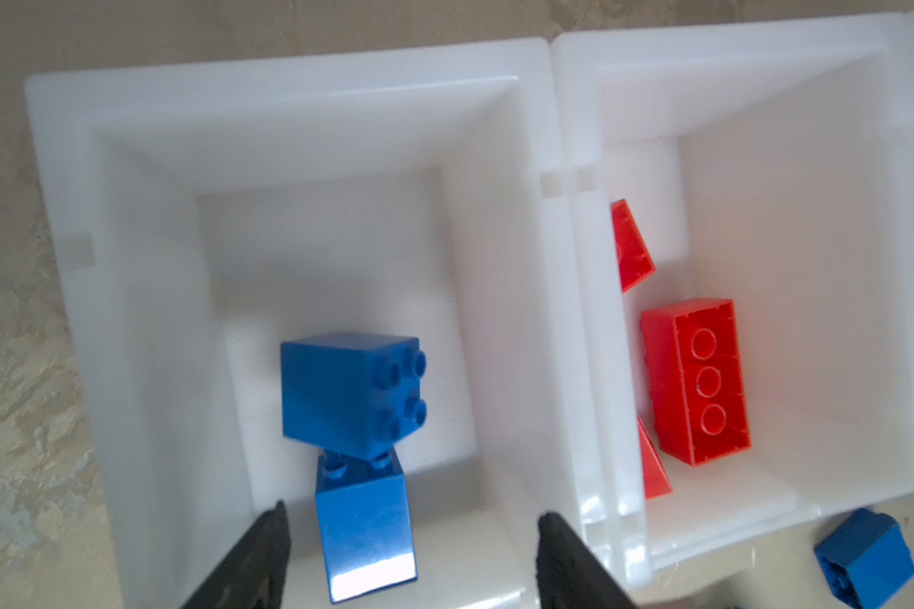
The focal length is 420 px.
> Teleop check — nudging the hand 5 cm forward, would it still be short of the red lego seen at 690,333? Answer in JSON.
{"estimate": true}
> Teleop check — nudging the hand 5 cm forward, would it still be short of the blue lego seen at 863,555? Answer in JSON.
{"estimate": true}
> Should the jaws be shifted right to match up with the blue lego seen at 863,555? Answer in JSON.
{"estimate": true}
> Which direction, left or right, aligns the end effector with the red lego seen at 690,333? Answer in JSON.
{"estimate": "right"}
